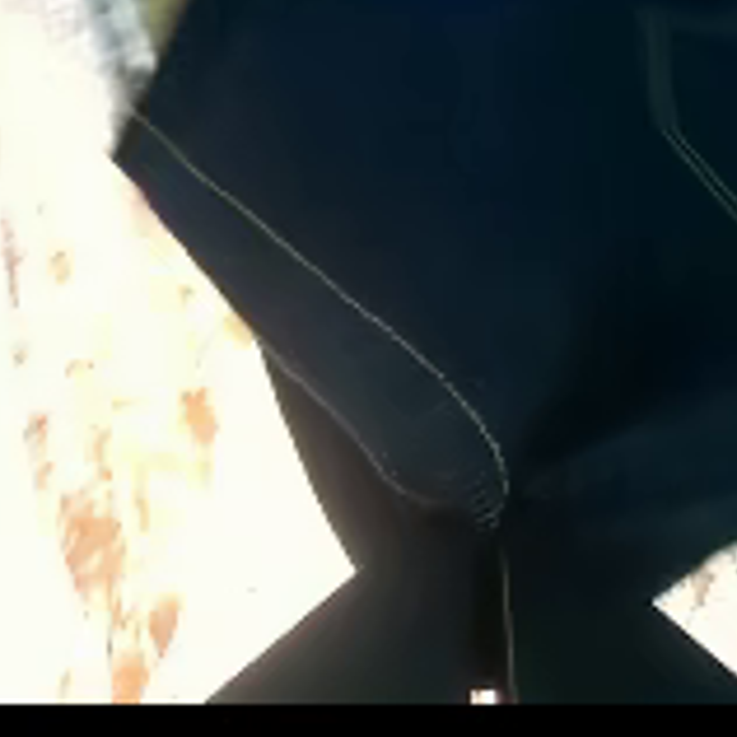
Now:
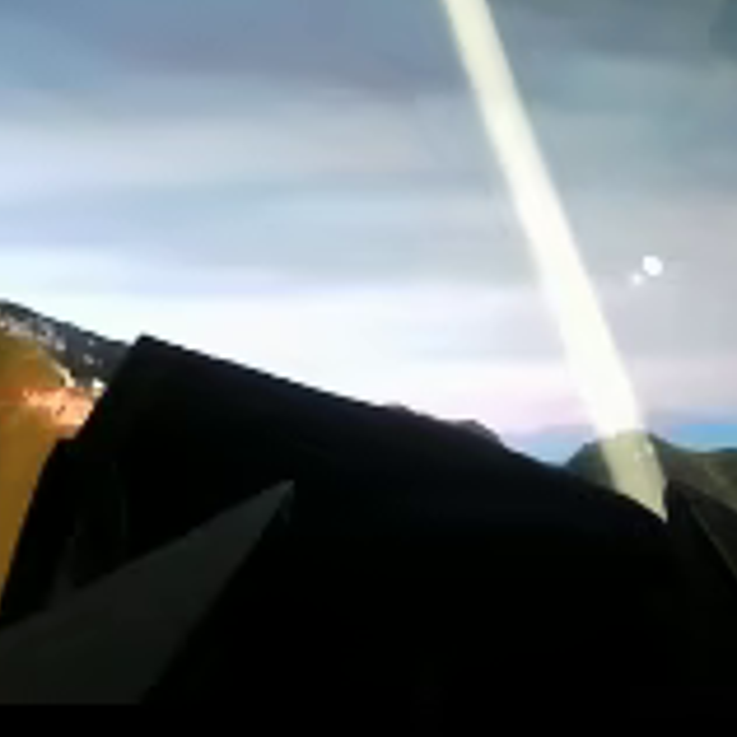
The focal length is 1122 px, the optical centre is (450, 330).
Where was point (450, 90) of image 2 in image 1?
out of view
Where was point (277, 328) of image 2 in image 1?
out of view
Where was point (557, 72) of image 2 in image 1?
out of view
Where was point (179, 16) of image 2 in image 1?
out of view
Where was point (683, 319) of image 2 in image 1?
out of view
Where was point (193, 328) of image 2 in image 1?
out of view
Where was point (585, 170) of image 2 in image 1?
out of view
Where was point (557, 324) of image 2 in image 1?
out of view
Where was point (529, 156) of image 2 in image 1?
out of view
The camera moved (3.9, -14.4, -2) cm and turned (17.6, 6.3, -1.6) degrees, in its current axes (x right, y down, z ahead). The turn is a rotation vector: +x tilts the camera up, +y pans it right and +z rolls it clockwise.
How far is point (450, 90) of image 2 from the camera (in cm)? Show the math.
In image 1: out of view, so can't triangulate
Depth by eye ≈ 73.4 cm
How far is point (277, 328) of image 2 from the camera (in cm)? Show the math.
In image 1: out of view, so can't triangulate
Depth by eye ≈ 57.5 cm
